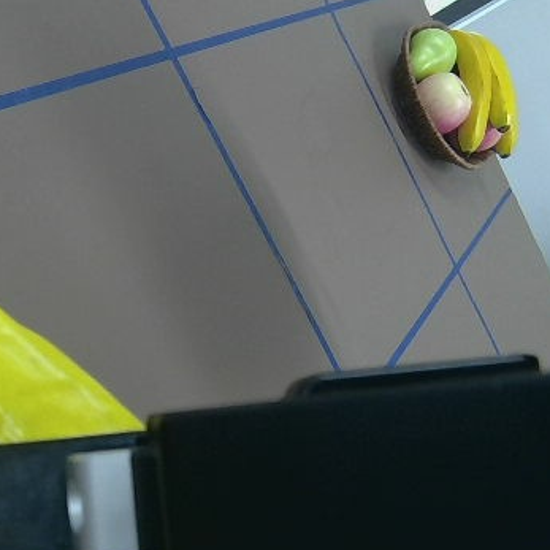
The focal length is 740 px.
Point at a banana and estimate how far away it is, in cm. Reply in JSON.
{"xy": [474, 64], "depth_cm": 106.6}
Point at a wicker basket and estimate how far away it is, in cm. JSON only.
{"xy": [414, 116], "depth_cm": 105.8}
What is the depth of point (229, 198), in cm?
69.6
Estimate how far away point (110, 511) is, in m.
0.122
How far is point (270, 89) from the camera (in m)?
0.809
